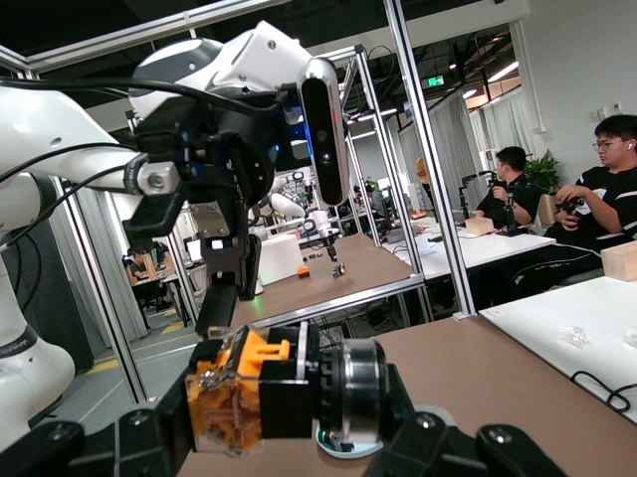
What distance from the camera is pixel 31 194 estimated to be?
0.475 meters

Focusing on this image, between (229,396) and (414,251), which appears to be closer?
(229,396)

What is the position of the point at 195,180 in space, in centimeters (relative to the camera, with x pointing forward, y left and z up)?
(26.3, 8.6, 4.1)

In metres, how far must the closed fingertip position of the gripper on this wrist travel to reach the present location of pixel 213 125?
0.198

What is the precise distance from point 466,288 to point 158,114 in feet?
4.009

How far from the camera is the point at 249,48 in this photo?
0.291m

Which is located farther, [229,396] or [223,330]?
[223,330]

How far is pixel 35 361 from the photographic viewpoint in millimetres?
652

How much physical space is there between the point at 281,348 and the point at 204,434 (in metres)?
0.037

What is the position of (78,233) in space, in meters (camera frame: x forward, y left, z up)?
(1.249, 0.794, 0.024)

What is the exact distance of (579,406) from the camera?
739mm

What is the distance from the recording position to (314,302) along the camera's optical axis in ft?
6.735

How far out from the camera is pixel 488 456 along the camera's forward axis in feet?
0.321

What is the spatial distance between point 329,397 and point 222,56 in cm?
29.2

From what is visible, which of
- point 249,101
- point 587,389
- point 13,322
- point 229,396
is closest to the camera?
point 229,396

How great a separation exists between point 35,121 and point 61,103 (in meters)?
0.031

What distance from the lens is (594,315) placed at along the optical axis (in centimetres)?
107.6

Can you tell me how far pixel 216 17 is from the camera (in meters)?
1.267

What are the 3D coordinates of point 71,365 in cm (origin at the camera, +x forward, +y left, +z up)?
(75.1, 49.2, -24.7)

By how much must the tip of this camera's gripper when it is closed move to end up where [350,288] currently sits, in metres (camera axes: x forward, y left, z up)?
(1.962, -0.175, -0.207)

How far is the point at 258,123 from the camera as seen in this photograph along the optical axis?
11.02 inches

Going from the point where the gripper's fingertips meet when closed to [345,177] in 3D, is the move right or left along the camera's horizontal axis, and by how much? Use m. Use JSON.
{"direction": "right", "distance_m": 0.028}

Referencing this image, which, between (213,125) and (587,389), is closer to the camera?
(213,125)

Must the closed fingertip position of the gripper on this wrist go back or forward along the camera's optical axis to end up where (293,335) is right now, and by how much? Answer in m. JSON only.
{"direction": "back", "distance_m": 0.027}

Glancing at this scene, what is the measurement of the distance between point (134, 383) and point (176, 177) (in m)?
1.277

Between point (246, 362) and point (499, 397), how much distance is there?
2.878 feet

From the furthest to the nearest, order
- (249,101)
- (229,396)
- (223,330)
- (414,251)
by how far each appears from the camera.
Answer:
(414,251)
(249,101)
(223,330)
(229,396)
